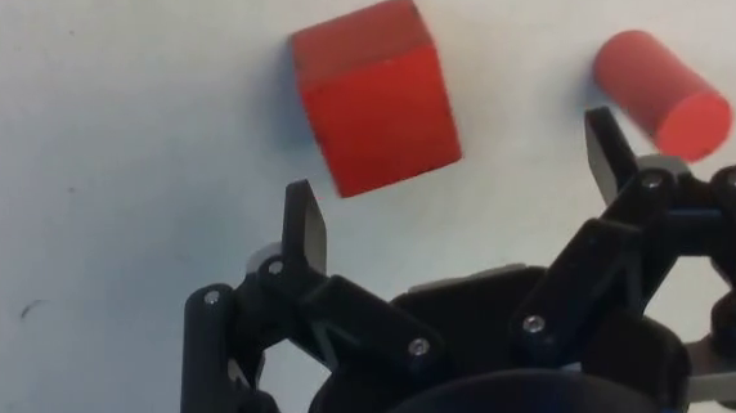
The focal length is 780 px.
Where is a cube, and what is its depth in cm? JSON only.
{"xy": [377, 94], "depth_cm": 26.7}
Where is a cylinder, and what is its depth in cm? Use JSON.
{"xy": [659, 94], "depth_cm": 28.0}
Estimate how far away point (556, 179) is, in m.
0.356
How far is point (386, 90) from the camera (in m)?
0.266
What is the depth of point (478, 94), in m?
0.325
